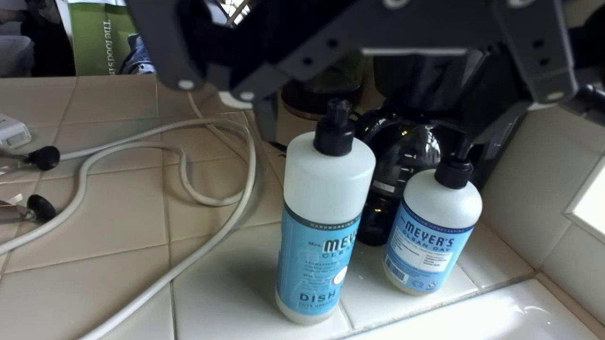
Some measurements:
The point at x=37, y=250 closer than 40 centimeters to the lens? Answer yes or no. yes
how far is the point at x=69, y=275 from the point at x=94, y=305 in real life It's about 3.3 centimeters.
More than 50 centimeters between the camera and the point at x=94, y=305? Answer yes or no. no
Please give distance of the point at x=46, y=296 from the point at x=37, y=250. I'd say 4.2 centimeters.
How far is the point at x=102, y=283 to the point at x=3, y=294? Around 5.7 centimeters, point to point.
distance from camera to the point at x=102, y=283? I'd estimate 23.3 centimeters.
